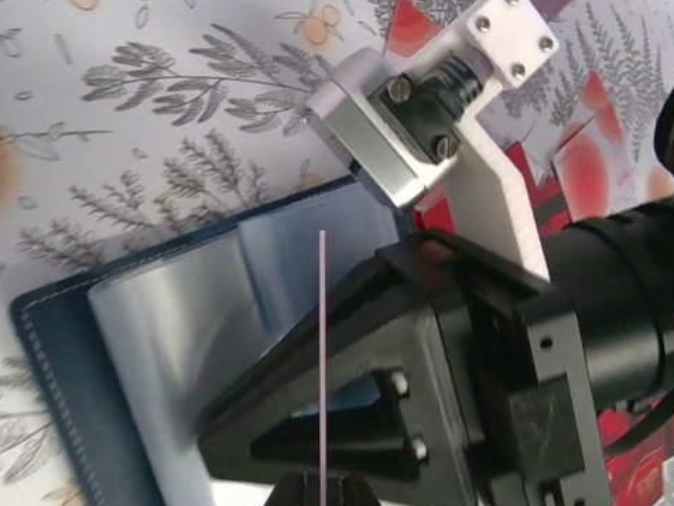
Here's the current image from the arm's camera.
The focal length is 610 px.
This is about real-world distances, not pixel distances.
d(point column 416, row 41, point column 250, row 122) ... 98 mm
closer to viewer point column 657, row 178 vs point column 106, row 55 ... point column 106, row 55
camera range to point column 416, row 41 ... 275 mm
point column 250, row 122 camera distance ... 219 mm
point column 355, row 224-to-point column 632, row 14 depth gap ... 170 mm
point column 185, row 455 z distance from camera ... 192 mm
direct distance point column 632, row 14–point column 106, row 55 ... 361 mm
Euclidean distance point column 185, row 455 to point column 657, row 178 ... 374 mm
